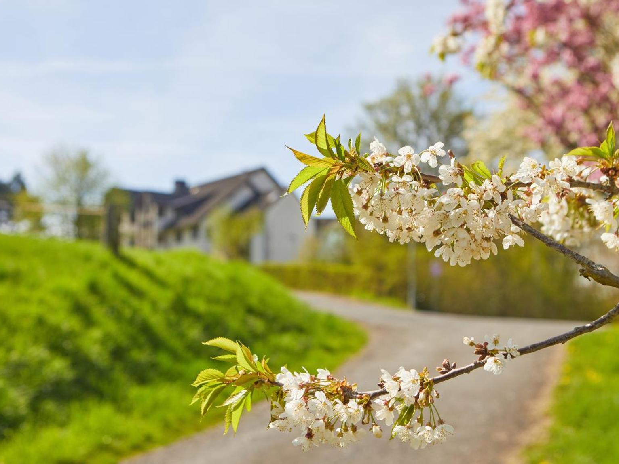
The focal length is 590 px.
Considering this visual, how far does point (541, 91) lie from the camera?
10005mm

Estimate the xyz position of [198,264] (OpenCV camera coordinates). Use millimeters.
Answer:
(-2439, 728, 13009)

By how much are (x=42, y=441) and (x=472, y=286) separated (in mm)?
18346

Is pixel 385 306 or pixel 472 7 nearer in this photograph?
pixel 472 7

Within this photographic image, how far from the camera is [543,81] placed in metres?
10.2

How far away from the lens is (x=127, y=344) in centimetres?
848

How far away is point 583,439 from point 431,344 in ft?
21.1

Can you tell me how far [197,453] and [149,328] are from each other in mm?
3085

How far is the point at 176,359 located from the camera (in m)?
8.76

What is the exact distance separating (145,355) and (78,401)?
4.73ft

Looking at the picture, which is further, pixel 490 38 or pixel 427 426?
pixel 490 38

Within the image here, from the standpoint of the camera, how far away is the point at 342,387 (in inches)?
48.0

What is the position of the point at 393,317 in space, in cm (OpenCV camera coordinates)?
(243, 248, 1685)

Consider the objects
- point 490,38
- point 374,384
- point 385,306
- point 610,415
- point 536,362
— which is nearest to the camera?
point 490,38

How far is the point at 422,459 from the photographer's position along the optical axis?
622 cm

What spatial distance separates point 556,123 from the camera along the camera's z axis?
387 inches

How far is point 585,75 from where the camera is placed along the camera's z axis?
9.19 meters

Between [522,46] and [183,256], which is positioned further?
[183,256]

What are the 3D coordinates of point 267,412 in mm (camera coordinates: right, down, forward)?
(-552, 2405, 7806)

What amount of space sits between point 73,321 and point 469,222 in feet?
26.6

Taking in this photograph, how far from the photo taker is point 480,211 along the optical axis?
3.89 feet

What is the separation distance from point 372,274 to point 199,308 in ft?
45.6

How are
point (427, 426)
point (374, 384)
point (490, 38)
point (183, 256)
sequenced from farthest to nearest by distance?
point (183, 256) → point (374, 384) → point (490, 38) → point (427, 426)
